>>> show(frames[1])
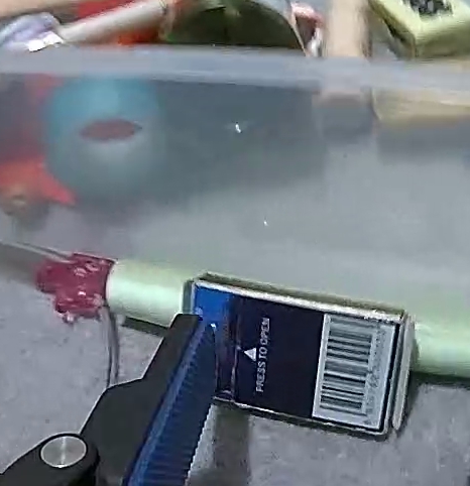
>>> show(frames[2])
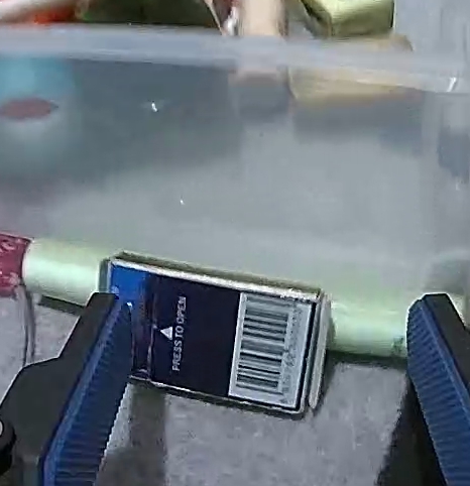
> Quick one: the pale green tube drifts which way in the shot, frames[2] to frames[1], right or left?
right
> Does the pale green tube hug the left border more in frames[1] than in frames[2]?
no
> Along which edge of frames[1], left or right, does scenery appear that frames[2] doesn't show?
left
